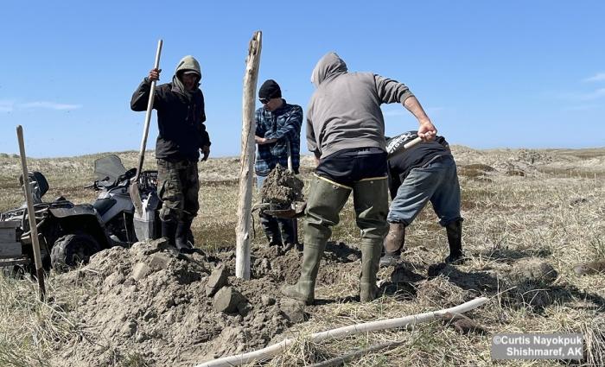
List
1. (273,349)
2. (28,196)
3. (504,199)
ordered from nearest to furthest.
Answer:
(273,349), (28,196), (504,199)

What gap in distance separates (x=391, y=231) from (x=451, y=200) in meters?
0.83

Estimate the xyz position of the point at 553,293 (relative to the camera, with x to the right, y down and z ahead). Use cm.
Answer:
(226, 99, 474)

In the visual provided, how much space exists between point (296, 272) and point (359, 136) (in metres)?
1.88

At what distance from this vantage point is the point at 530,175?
24438 mm

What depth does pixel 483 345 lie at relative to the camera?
376 centimetres

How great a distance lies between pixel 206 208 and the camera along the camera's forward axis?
47.9 feet

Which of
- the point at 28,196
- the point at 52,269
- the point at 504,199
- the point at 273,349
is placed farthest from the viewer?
the point at 504,199

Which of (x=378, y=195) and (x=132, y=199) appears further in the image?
(x=132, y=199)

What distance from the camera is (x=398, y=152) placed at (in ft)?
16.3

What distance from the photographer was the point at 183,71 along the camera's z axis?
5785mm

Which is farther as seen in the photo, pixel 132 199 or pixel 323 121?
pixel 132 199

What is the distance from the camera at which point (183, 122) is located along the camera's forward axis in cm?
586

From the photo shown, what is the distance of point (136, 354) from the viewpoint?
3.58 metres

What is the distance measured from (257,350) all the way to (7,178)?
95.5 ft

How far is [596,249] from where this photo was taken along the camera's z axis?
575cm

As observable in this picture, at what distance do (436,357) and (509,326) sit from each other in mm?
826

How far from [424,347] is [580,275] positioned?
259cm

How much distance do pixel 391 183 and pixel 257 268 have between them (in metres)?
1.81

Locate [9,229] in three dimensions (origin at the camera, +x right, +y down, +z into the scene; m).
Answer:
(-2.99, 0.47, 5.38)

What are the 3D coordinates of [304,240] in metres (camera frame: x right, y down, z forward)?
(0.02, 0.47, 4.35)

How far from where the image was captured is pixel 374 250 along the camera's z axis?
4270 millimetres
